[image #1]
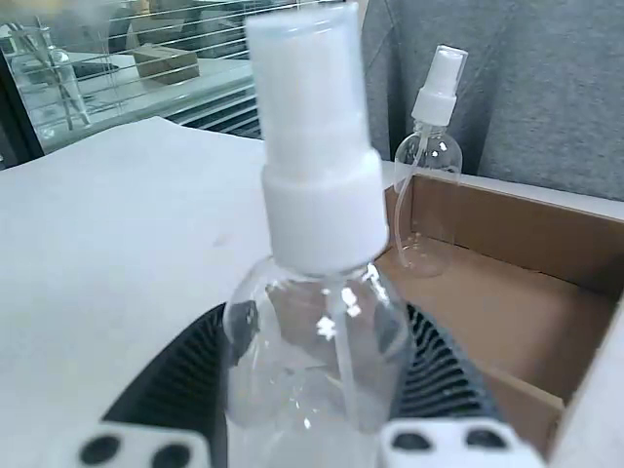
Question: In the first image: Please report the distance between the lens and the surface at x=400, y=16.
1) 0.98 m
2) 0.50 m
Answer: 2) 0.50 m

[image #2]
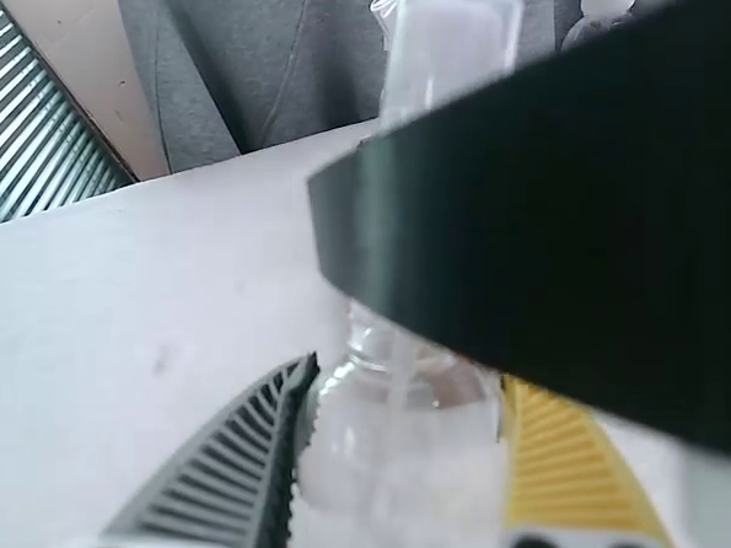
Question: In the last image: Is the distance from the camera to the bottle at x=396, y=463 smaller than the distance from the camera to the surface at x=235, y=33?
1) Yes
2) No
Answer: 1) Yes

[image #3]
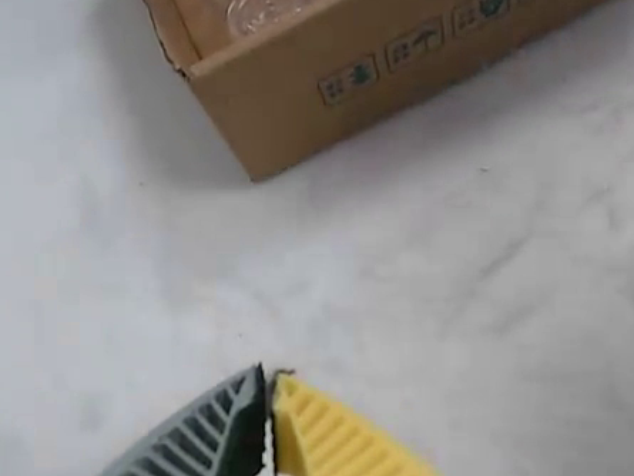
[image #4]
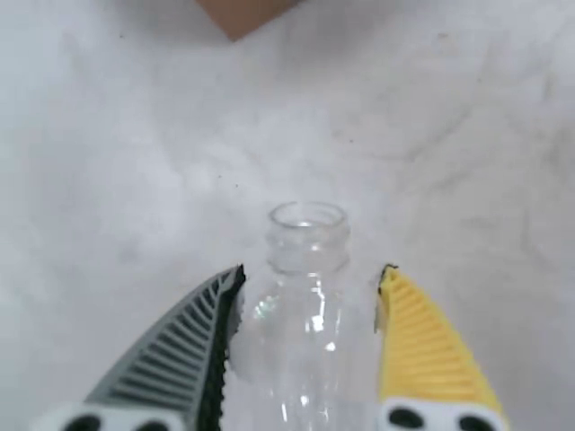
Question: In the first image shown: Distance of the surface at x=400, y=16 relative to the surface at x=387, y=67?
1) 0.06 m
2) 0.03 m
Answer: 1) 0.06 m

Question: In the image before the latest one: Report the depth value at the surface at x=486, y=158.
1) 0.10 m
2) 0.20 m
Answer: 2) 0.20 m

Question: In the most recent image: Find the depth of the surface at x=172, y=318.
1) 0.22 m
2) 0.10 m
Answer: 2) 0.10 m

